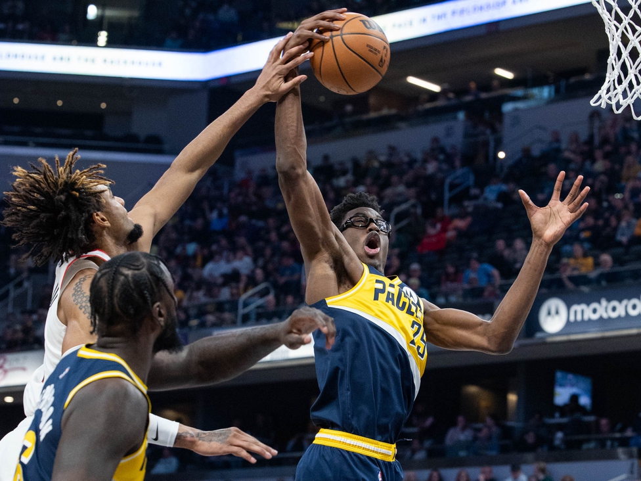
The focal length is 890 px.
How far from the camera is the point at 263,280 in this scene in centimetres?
1667

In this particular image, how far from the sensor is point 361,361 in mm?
4006

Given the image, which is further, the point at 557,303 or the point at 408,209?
the point at 408,209

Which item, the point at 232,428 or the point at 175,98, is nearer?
the point at 232,428

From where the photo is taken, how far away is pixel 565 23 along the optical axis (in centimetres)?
1990

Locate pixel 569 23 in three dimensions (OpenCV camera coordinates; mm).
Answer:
(5548, -4830, 19866)

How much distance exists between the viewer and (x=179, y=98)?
25.6 meters

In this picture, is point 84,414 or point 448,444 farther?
point 448,444

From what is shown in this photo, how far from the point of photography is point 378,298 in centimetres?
420

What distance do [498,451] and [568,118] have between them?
8.84 meters

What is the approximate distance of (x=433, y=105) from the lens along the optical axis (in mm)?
21941

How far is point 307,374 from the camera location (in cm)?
1718

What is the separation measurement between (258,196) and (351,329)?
17044 mm

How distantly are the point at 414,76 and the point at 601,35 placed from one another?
17.0ft

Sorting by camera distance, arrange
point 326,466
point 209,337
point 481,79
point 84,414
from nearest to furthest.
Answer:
point 84,414 < point 209,337 < point 326,466 < point 481,79

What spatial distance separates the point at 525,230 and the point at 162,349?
1341 cm

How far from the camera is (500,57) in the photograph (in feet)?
73.4

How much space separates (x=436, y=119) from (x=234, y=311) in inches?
315

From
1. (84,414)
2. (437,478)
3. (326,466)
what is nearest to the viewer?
(84,414)

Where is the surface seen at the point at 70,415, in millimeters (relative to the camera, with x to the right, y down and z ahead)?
(-686, 481, 2458)

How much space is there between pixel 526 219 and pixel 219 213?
7747 mm

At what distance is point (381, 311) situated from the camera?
13.7 feet

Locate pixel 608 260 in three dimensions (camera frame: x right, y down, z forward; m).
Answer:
(4.11, 0.29, 12.70)
